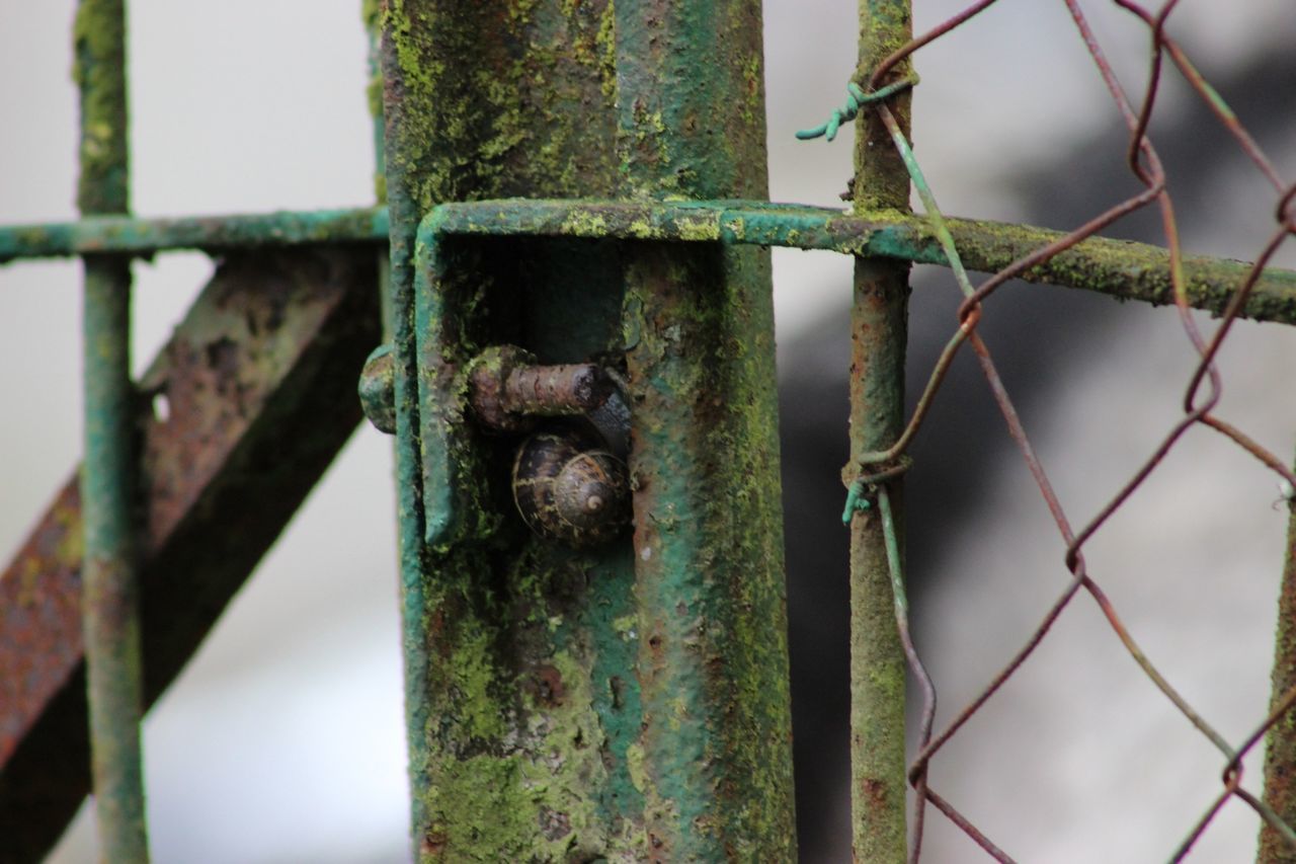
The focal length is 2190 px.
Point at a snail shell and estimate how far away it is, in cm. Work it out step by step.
Location: (570, 488)
Opposite edges: (522, 443), (619, 534)
Size in the image = sqrt((619 - 522)**2 + (534 - 443)**2) = 133 px
Physical size ~ 3.0 cm
Distance = focal length * physical size / size in the image = 2190 * 3.0 / 133 = 49.4 cm
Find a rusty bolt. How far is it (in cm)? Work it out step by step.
Location: (532, 388)
Opposite edges: (470, 387), (611, 389)
Size in the image = sqrt((611 - 470)**2 + (389 - 387)**2) = 141 px
Physical size ~ 3.2 cm
Distance = focal length * physical size / size in the image = 2190 * 3.2 / 141 = 49.7 cm
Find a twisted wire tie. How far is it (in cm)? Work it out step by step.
Location: (855, 106)
Opposite edges: (800, 139), (916, 75)
Size in the image = sqrt((916 - 800)**2 + (139 - 75)**2) = 132 px
Physical size ~ 2.8 cm
Distance = focal length * physical size / size in the image = 2190 * 2.8 / 132 = 46.5 cm
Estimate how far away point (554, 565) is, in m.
0.525
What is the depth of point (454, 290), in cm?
50.3
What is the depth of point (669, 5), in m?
0.480
